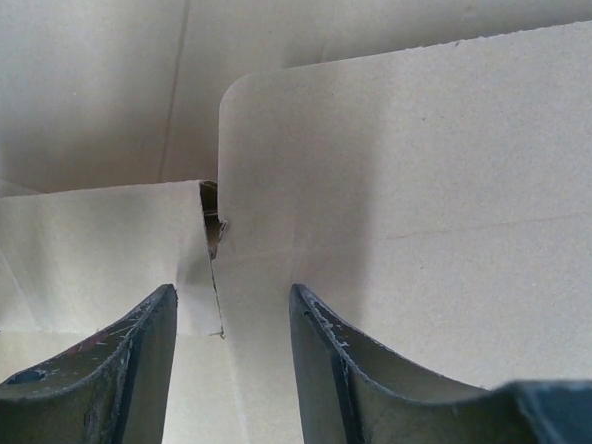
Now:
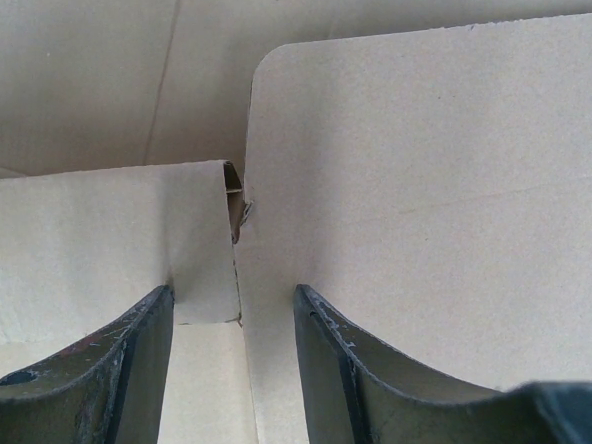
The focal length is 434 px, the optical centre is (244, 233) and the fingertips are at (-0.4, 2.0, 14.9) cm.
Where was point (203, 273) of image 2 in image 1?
[186, 285]
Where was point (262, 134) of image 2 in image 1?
[231, 158]
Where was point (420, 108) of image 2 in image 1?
[401, 130]
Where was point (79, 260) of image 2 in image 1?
[84, 267]
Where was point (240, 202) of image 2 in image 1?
[216, 221]
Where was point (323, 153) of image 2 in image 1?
[296, 176]
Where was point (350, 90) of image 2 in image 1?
[319, 115]
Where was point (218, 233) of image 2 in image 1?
[197, 248]
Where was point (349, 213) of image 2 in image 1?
[329, 236]
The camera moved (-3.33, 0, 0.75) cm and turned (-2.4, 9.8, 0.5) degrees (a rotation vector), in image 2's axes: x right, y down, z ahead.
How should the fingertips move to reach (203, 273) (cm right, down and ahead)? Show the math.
In image 1: (186, 285)
Lens distortion: small
Without the rotation = (186, 285) rotated by (2.4, -9.8, -0.5) degrees = (109, 269)
Parallax in x = 109 - 203 = -94 px
Pixels from centre = 109 - 244 = -135 px
Depth = (focal length · move right - pixels from centre · move ahead) / parallax = (434 · (-3.33) - (-135) · 0.75) / (-94) = (-1445.22 - (-101.25)) / (-94) = -1343.97 / (-94) = 14.3 cm
Right of the camera = (x - centre x) · depth / focal length = (203 - 244) · 14.3 / 434 = -1.4 cm
Down from the camera = (y - centre y) · depth / focal length = (273 - 233) · 14.3 / 434 = 1.3 cm
Offset = (right, down, depth) - fingertips = (-1.4, 1.3, 14.3) - (-0.4, 2.0, 14.9) = (-1.0, -0.7, -0.6) cm
Between the fingers? yes
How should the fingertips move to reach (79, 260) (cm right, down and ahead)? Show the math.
In image 1: (84, 267)
Lens distortion: small
Without the rotation = (84, 267) rotated by (2.4, -9.8, -0.5) degrees = (-6, 253)
Parallax in x = -6 - 79 = -85 px
Pixels from centre = -6 - 244 = -250 px
Depth = (focal length · move right - pixels from centre · move ahead) / parallax = (434 · (-3.33) - (-250) · 0.75) / (-85) = (-1445.22 - (-187.5)) / (-85) = -1257.72 / (-85) = 14.8 cm
Right of the camera = (x - centre x) · depth / focal length = (79 - 244) · 14.8 / 434 = -5.6 cm
Down from the camera = (y - centre y) · depth / focal length = (260 - 233) · 14.8 / 434 = 0.9 cm
Offset = (right, down, depth) - fingertips = (-5.6, 0.9, 14.8) - (-0.4, 2.0, 14.9) = (-5.2, -1.1, -0.1) cm
Between the fingers? no
